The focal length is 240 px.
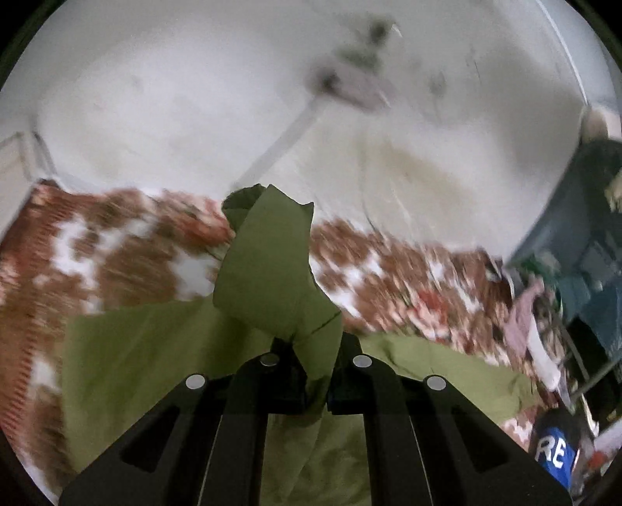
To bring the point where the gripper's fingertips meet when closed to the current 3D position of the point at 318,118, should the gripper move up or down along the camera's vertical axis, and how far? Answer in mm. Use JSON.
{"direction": "up", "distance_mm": 357}

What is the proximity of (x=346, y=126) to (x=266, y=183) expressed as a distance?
0.246 meters

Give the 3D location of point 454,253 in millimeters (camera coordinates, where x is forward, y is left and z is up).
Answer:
(832, -558, 14)

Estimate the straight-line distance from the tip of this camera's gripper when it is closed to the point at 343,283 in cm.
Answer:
46.4

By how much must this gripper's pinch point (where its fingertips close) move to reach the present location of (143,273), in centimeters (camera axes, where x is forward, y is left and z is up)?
(25.6, 34.2, 0.2)

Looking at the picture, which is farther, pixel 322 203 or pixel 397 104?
pixel 322 203

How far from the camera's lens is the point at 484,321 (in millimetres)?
719

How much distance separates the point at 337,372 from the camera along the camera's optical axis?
7.8cm

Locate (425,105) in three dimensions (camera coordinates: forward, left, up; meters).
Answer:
(0.480, -0.289, 0.394)

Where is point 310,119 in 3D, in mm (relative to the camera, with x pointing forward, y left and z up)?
(489, 9, 318)

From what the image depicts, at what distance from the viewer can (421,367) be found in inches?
18.22

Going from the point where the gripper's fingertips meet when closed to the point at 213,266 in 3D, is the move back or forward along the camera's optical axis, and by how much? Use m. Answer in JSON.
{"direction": "forward", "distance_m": 0.337}

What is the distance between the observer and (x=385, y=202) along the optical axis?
2.218ft

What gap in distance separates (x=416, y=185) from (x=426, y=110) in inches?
9.23

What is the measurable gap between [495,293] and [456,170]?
1.987 ft

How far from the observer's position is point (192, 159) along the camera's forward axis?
496 millimetres

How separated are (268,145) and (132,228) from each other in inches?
14.78

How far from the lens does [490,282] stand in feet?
2.822

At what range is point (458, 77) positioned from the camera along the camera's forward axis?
0.411 m

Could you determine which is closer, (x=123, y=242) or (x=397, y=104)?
(x=123, y=242)

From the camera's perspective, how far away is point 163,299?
0.383 m

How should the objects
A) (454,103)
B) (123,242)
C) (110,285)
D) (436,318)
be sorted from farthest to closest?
(436,318)
(454,103)
(123,242)
(110,285)

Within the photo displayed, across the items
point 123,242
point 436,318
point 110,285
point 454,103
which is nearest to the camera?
point 110,285

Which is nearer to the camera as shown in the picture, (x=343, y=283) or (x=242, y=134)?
(x=242, y=134)

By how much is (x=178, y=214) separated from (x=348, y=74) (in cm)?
50.5

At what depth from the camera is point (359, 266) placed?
638 mm

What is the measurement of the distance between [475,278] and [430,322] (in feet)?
1.332
